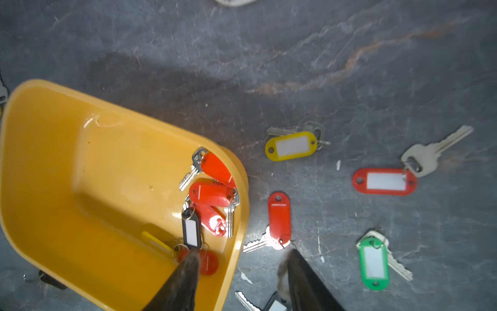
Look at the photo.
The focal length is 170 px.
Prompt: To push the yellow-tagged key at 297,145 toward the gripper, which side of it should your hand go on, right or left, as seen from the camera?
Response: right

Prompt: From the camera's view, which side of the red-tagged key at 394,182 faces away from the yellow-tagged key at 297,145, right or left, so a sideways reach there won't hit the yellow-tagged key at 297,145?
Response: right

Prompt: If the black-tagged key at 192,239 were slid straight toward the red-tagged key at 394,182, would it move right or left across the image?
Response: right

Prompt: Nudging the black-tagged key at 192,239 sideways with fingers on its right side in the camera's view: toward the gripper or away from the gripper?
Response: away from the gripper

